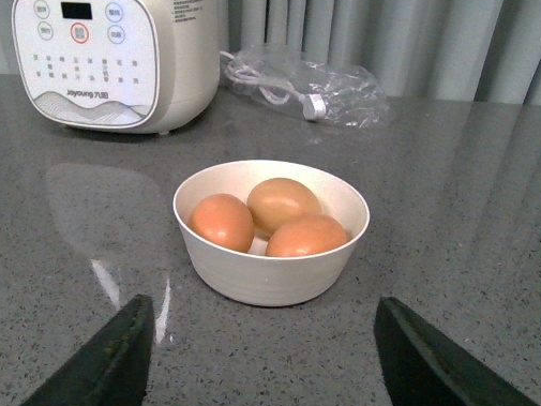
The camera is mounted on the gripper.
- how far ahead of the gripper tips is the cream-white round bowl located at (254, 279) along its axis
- about 4.1 inches
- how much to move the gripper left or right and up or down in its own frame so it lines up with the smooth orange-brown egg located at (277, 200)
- right 1.1 inches, down 2.6 inches
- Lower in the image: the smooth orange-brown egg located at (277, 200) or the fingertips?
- the fingertips
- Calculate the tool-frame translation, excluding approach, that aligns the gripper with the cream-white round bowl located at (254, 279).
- right 0.3 inches, down 3.0 inches
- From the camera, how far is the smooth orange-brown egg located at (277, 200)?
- about 11.1 inches
